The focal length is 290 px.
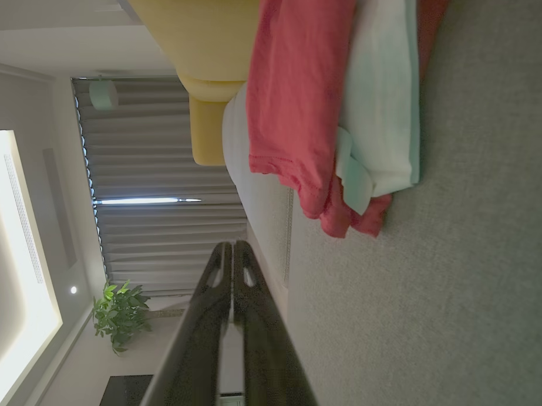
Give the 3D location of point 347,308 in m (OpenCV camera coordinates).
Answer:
(0.061, 0.084, 0.235)

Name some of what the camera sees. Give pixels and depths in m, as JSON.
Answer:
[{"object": "garment", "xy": [323, 104], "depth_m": 0.169}]

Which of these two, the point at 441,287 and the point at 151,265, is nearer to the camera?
the point at 441,287

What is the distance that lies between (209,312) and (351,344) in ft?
0.64

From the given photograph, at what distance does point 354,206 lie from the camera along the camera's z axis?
0.634 ft

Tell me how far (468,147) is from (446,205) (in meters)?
0.03

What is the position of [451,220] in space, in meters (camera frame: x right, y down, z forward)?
(0.084, 0.009, 0.147)

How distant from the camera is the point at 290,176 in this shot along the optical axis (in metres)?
0.24

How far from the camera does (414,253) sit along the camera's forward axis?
169 mm

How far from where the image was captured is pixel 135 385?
2472 millimetres

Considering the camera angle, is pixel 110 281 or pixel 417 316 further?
pixel 110 281

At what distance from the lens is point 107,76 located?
10.046 feet

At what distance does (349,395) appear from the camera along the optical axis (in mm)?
230

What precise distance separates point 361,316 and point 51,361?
3.75 m

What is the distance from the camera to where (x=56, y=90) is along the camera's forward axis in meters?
3.08

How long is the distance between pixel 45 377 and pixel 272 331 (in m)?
3.74

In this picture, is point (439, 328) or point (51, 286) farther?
point (51, 286)

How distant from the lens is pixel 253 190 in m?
0.83
